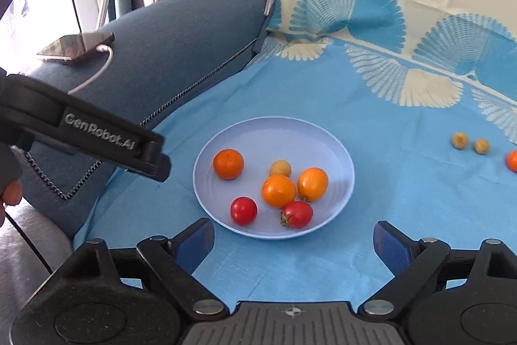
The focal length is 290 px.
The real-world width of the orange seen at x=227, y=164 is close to 3.8 cm.
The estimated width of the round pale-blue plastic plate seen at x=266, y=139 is 19.2 cm.
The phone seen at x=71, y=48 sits 29.3 cm from the camera.
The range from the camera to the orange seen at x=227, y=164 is 34.0 cm.
